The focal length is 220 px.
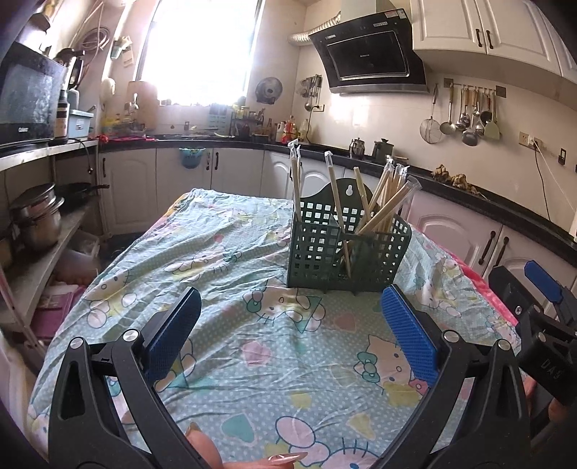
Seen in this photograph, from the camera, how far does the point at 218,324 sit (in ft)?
0.76

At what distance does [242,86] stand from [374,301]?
7.410 feet

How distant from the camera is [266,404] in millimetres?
151

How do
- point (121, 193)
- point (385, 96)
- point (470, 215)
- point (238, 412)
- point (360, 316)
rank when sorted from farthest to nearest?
point (385, 96) → point (121, 193) → point (470, 215) → point (360, 316) → point (238, 412)

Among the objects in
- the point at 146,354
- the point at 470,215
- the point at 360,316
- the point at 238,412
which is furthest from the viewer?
the point at 470,215

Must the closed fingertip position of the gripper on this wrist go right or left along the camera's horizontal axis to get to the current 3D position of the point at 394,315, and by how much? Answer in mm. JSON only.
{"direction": "right", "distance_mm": 51}

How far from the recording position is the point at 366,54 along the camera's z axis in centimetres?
112.0

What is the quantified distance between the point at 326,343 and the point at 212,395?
139mm

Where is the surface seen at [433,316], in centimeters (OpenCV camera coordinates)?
(22.9, 13.7, 27.7)

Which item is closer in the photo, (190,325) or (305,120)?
(190,325)

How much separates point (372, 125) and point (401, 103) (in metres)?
0.29

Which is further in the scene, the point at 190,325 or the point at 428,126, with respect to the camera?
the point at 428,126

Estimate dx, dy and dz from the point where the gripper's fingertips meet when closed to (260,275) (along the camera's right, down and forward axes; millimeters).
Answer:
(-44, 36, 212)

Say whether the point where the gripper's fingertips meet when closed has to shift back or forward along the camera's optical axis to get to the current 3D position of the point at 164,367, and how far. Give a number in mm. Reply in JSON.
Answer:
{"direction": "back", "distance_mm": 67}

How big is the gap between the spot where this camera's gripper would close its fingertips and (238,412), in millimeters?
129

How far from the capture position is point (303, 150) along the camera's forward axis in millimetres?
1258

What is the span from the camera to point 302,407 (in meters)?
0.15

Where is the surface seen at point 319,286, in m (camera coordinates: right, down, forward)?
(0.047, 0.085, 0.326)

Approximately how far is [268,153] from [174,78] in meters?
1.20

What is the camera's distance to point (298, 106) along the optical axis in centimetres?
207.0

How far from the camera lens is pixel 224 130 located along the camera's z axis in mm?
1899

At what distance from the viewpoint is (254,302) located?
27.8cm

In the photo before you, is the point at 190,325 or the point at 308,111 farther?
the point at 308,111

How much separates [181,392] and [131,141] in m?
1.49

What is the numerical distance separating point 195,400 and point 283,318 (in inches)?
5.89

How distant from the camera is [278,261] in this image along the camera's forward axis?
0.39 metres

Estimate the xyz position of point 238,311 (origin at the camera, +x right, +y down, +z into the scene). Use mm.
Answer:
(-61, 100, 258)
